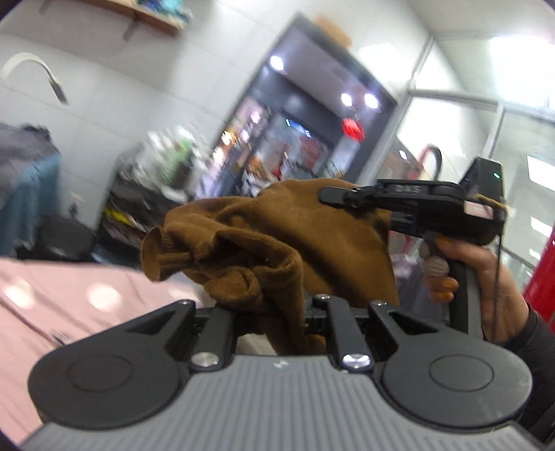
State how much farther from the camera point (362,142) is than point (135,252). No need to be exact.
Depth difference is 83 cm.
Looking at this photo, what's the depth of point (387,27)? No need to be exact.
About 132 cm.
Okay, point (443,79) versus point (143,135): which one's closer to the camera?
I'd say point (143,135).
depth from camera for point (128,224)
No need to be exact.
Roughly 80 cm.
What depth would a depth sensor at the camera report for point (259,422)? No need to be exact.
4 cm or so.
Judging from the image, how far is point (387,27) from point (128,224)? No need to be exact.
The distance is about 197 cm.
